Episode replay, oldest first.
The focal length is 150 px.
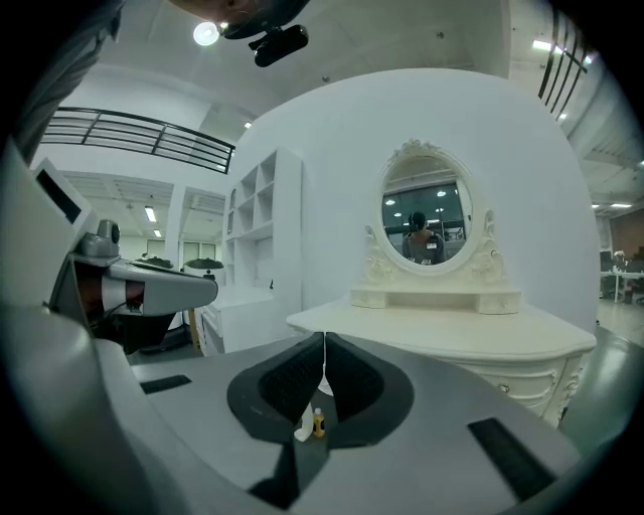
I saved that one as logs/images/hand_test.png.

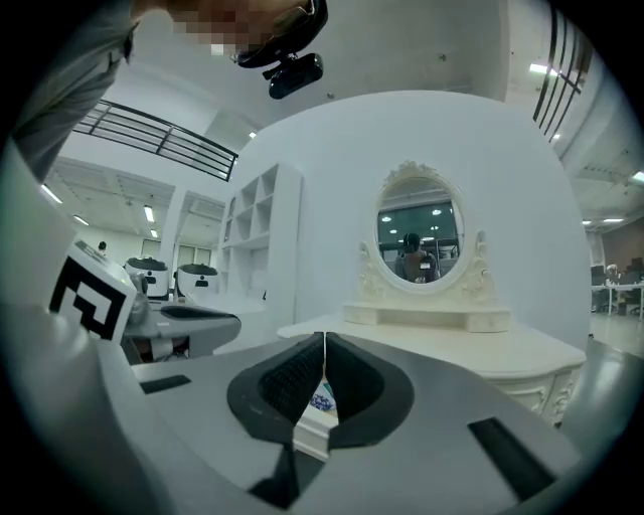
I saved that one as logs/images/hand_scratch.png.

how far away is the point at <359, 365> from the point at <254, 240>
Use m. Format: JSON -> {"estimate_m": 1.29}
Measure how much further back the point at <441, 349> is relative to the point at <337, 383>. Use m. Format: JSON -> {"estimate_m": 0.26}
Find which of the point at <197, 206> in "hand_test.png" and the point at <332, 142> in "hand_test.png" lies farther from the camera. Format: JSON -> {"estimate": "point at <197, 206> in \"hand_test.png\""}
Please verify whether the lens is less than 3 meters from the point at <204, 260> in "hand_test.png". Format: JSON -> {"estimate": true}
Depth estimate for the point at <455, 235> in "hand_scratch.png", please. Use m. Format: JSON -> {"estimate_m": 0.60}
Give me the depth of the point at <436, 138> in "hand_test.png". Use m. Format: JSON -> {"estimate_m": 0.59}
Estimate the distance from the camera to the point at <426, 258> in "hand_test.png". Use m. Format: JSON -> {"estimate_m": 0.66}
